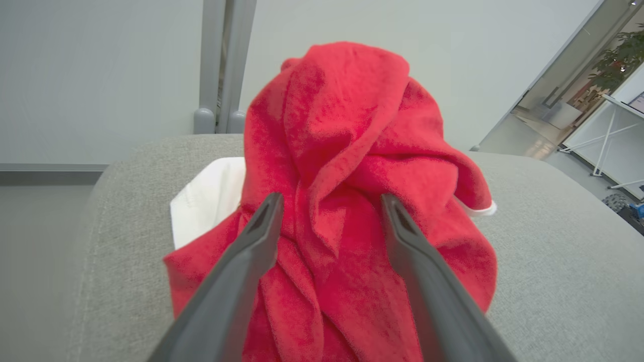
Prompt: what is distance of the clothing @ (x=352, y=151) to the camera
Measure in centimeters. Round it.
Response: 10

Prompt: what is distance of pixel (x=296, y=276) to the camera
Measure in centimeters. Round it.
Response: 10

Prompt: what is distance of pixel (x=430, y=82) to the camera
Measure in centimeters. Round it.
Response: 68

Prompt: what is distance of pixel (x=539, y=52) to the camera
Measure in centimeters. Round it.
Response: 73

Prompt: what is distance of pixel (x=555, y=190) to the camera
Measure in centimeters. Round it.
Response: 48

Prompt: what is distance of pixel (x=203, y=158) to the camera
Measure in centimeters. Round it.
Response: 25

